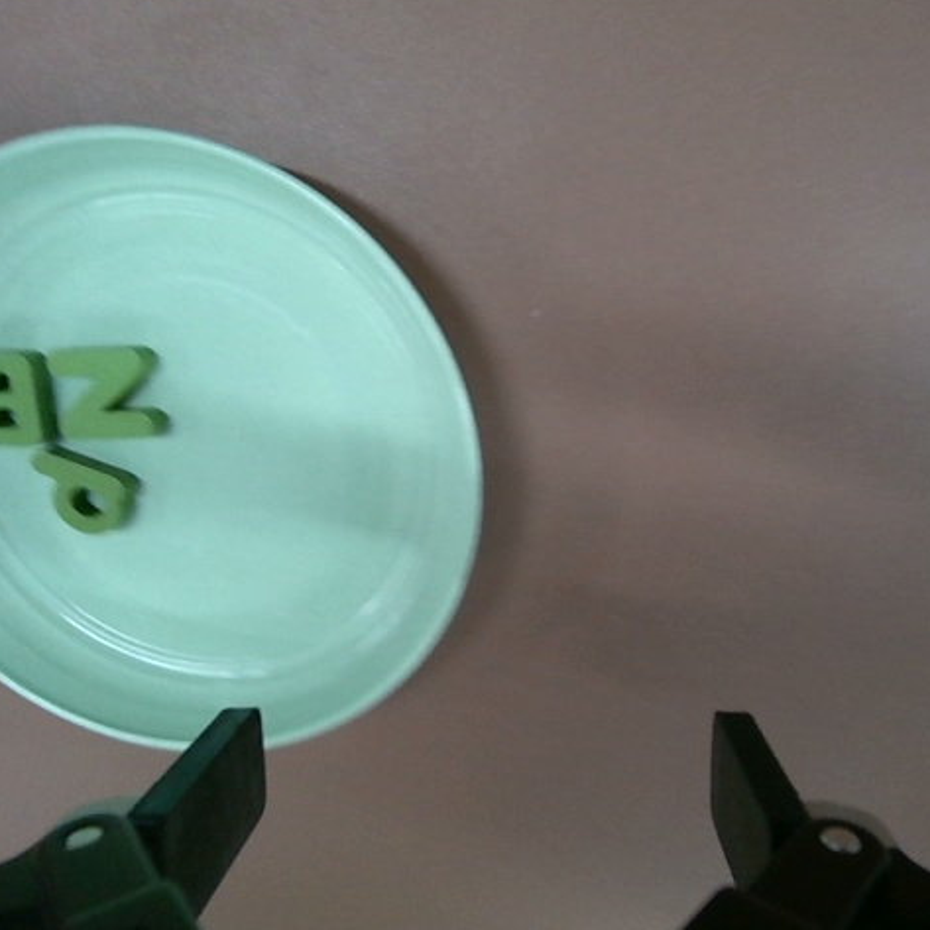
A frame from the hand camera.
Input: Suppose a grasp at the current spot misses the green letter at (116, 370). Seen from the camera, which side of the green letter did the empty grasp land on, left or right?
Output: Right
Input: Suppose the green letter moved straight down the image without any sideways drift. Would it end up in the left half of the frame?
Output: Yes
